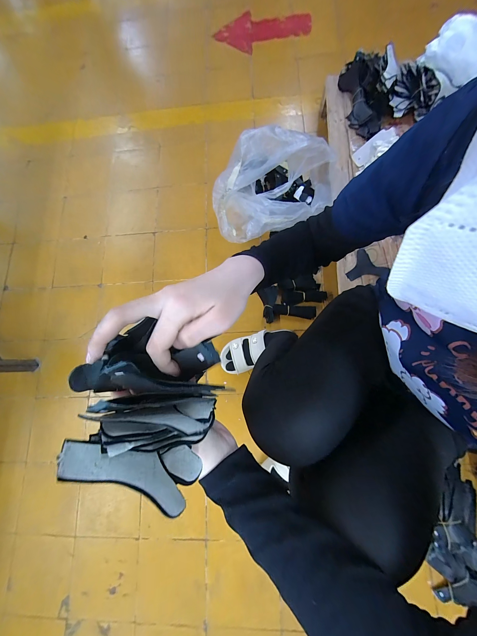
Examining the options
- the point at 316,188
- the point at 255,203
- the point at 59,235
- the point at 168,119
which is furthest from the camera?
the point at 168,119

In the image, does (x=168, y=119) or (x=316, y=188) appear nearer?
(x=316, y=188)

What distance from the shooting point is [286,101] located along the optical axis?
0.92 metres

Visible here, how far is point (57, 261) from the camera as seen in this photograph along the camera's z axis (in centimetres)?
86.8

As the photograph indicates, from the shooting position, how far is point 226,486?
0.22 metres

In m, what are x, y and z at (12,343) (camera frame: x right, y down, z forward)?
(-0.794, 0.089, 0.803)

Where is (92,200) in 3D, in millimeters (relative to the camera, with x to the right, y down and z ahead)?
(-578, -467, 907)

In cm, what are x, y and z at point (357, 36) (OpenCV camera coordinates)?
(56.1, -132.7, 107.9)

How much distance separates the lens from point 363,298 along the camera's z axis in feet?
1.57

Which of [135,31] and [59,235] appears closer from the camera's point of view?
[59,235]

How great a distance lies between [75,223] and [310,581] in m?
1.15

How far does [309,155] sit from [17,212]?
1.11 m

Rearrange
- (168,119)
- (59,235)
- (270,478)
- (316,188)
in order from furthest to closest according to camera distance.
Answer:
1. (168,119)
2. (59,235)
3. (316,188)
4. (270,478)

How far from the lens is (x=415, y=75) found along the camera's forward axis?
0.67 meters

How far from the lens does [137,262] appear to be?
851 mm

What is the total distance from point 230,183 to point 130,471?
2.361 feet

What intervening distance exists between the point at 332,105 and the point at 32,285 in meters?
1.24

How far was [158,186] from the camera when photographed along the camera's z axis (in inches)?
35.62

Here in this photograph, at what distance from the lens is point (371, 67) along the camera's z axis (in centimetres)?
72.3

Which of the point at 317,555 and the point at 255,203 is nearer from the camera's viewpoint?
the point at 317,555

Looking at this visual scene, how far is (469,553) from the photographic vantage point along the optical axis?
572 mm

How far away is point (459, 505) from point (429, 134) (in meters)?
0.86

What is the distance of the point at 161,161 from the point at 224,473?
1102 millimetres
